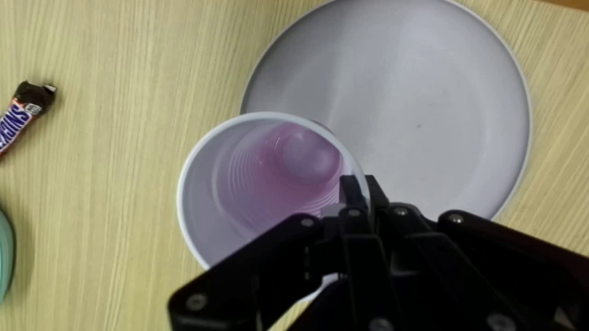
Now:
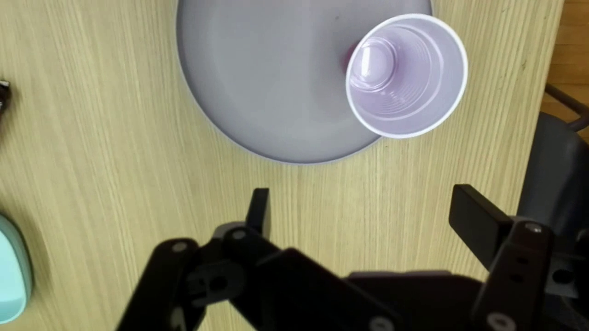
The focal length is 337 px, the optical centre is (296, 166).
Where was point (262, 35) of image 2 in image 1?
[332, 120]
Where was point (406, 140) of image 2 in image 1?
hidden
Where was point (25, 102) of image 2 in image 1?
[65, 111]
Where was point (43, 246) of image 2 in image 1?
[32, 255]
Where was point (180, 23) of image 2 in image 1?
[250, 84]
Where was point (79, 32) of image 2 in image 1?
[144, 62]
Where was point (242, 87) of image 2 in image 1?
hidden
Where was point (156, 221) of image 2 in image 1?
[157, 267]
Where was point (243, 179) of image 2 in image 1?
hidden
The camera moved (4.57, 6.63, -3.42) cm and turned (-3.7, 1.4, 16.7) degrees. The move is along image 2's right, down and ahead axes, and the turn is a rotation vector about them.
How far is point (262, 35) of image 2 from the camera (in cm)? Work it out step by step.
Match in image 1: (332, 120)
Lens distortion: small
Corrected for the turn = (332, 120) rotated by (3.7, -1.4, -16.7) degrees = (306, 91)
Disparity in y = 91 − 35 = 56 px
Pixels from centre = 91 − 166 = -75 px
Depth = (focal length × move down − pixels from centre × move ahead) ÷ disparity = (337 × 6.63 − (-75) × (-3.42)) ÷ 56 = (2234.31 − 256.5) ÷ 56 = 1977.81 ÷ 56 = 35.3 cm
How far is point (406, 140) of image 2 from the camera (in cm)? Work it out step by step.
Match in image 1: hidden, so can't triangulate
Estimated depth ≈ 40.0 cm
